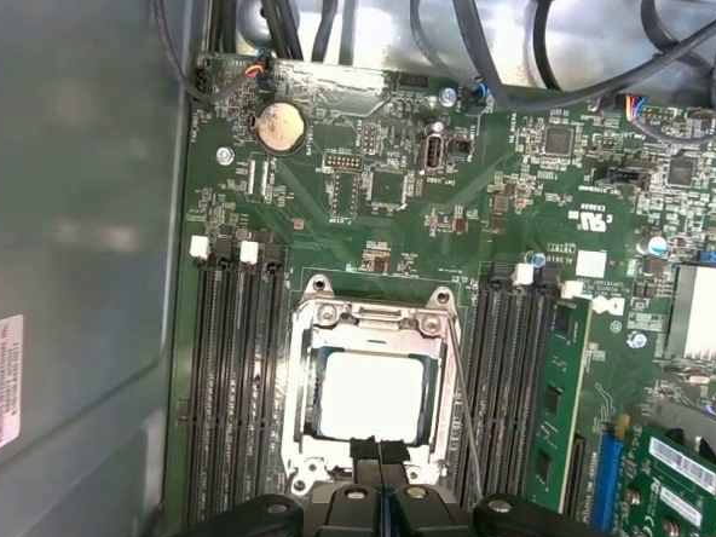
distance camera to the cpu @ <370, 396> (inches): 8.4
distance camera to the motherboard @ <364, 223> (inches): 8.5
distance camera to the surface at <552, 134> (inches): 8.5
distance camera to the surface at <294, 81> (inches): 8.3
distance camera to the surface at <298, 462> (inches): 8.6
